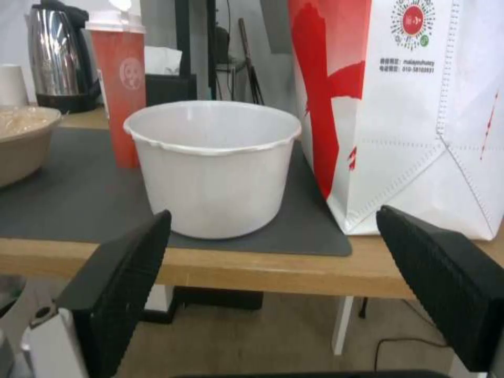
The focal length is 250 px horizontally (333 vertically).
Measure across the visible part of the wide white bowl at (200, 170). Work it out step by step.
Actual size ≈ 17.5 cm
Edges: (142, 170), (287, 170)
Apparent size = 287 - 142 = 145 px
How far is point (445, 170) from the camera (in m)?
0.300
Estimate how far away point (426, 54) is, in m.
0.276
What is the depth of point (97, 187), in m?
0.390
